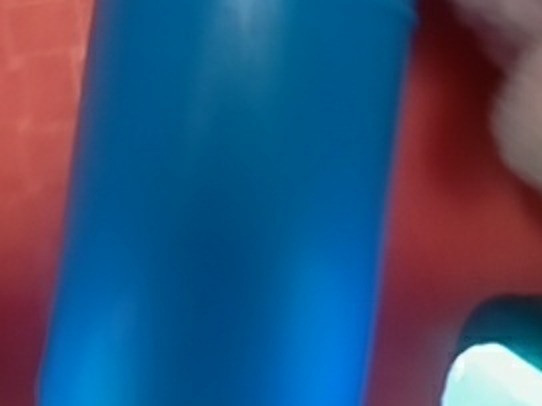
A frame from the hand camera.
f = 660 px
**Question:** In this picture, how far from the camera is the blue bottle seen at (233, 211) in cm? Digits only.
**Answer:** 6.4

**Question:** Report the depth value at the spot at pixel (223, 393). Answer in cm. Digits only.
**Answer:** 6.6

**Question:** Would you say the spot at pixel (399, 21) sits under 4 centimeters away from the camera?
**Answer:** no

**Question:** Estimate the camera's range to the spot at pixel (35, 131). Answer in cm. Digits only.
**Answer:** 8.8

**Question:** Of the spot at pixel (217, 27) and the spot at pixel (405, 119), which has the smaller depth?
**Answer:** spot at pixel (217, 27)

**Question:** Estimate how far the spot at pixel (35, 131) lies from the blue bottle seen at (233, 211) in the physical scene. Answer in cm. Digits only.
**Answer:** 3.9

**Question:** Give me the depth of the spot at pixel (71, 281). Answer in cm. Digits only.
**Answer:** 7.0

